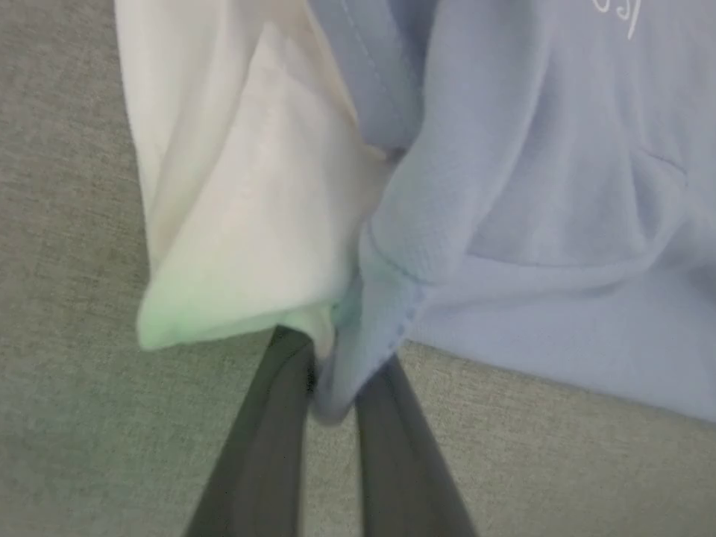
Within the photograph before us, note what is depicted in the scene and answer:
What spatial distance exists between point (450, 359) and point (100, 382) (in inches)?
4.42

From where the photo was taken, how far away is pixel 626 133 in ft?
0.465

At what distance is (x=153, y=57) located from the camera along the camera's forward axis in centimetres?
8.7

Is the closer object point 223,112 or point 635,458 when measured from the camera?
point 223,112

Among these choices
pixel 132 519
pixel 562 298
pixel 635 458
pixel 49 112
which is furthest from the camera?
pixel 635 458

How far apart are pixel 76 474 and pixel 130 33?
0.126 metres

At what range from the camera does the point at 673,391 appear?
175 millimetres

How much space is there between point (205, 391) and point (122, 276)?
42mm

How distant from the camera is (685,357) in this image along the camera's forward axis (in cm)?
17.4

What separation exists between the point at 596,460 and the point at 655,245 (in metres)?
0.093

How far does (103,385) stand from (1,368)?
0.027m

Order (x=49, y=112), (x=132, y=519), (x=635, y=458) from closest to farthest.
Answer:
(x=49, y=112)
(x=132, y=519)
(x=635, y=458)

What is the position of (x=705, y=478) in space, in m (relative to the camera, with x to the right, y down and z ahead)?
(0.174, 0.106, 0.193)

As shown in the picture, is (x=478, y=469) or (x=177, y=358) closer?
(x=177, y=358)

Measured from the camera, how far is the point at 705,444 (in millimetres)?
189

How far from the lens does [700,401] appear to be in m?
0.182

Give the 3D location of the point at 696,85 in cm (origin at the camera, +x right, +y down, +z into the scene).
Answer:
(14.5, -7.8, 16.1)

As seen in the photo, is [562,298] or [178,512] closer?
[178,512]

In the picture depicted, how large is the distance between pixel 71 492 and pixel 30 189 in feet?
0.291

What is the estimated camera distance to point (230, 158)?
8.8 centimetres

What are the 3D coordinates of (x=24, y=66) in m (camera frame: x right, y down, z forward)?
(-0.088, -0.054, 0.083)

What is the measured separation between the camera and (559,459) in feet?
0.515

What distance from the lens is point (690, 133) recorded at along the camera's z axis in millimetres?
160
